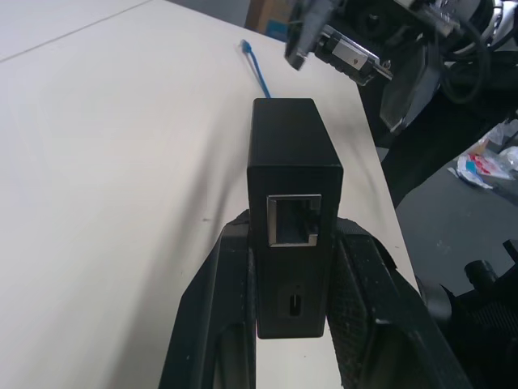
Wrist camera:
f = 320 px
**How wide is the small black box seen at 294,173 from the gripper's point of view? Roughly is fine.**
2 cm

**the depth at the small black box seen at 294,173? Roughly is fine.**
7 cm

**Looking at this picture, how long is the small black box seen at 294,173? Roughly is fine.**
7 cm

